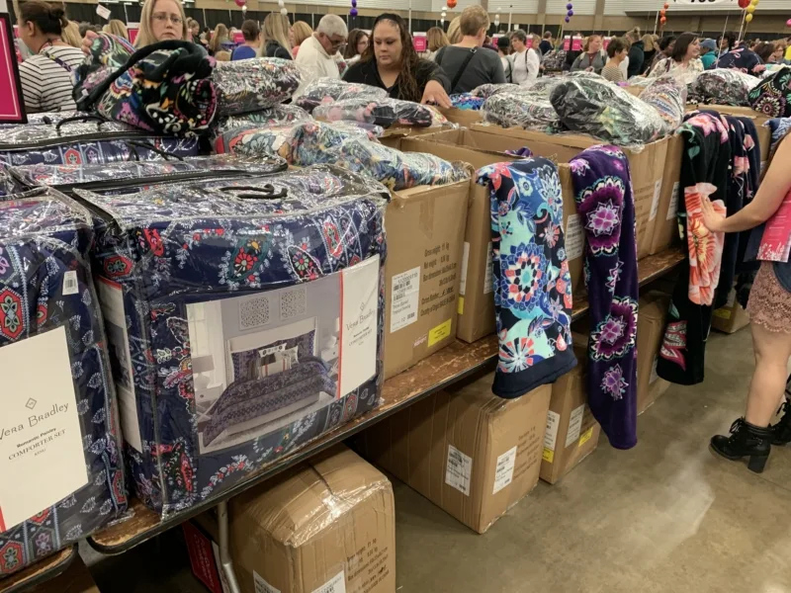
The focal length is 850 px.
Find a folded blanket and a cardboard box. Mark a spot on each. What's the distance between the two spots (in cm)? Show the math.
Folded blanket: pixel (157, 90), depth: about 217.5 cm
Cardboard box: pixel (483, 225), depth: about 211.8 cm
Gap across the image: about 89.4 cm
Depth gap = 217.5 - 211.8 = 5.7 cm
Distance = sqrt(gap across the image^2 + depth gap^2) = sqrt(89.4^2 + 5.7^2) = 89.6 cm
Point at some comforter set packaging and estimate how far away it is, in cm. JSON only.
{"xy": [239, 320], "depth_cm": 155.5}
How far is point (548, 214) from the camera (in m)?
2.14
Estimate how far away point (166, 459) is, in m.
1.57
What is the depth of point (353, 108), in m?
2.64
